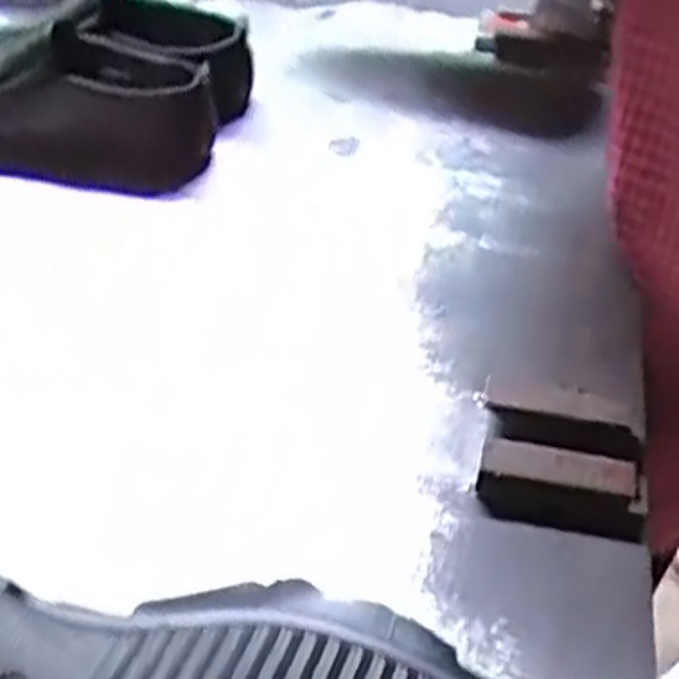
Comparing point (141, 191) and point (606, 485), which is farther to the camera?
point (141, 191)

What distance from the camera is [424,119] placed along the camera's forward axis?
3.163 feet

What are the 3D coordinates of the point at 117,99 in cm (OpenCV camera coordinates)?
(-17.1, -18.4, 84.0)

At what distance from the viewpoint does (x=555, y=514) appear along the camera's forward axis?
64.8cm

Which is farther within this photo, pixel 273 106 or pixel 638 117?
pixel 273 106

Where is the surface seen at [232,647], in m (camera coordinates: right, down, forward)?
(-0.038, 0.110, 0.363)

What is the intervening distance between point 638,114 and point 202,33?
0.390m

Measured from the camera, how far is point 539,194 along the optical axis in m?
0.867

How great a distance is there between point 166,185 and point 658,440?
0.483 m

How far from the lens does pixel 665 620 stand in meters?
1.417

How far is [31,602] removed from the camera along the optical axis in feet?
1.231

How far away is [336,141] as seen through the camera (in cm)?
92.9

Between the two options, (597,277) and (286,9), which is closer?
(597,277)

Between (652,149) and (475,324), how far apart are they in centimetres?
18.9

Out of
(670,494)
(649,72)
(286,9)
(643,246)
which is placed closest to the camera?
(649,72)

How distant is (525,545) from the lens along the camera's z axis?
0.635m

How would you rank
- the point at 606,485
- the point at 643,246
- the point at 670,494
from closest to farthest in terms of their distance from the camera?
the point at 606,485, the point at 643,246, the point at 670,494

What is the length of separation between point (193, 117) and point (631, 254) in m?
0.372

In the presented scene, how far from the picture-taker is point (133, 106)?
2.755 feet

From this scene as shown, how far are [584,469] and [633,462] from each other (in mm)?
37

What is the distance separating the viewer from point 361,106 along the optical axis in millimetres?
964

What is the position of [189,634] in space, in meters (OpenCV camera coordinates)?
(-0.053, 0.105, 0.364)

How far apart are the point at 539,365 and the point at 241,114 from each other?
39.9 centimetres
